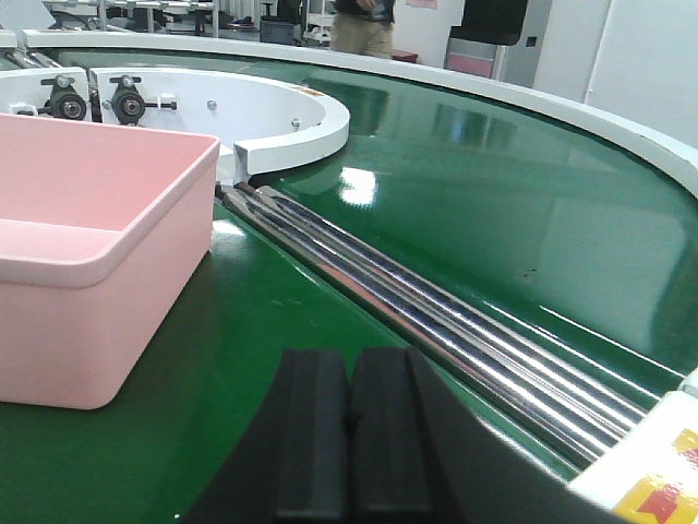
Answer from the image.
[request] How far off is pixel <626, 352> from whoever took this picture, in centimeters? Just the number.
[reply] 41.3
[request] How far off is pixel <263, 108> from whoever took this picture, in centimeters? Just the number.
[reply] 105.2
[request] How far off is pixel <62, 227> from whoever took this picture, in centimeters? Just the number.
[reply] 48.8
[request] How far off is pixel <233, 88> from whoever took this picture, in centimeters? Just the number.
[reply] 106.5
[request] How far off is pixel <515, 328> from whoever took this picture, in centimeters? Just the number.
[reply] 42.9
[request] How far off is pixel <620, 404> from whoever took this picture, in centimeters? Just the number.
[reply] 36.2
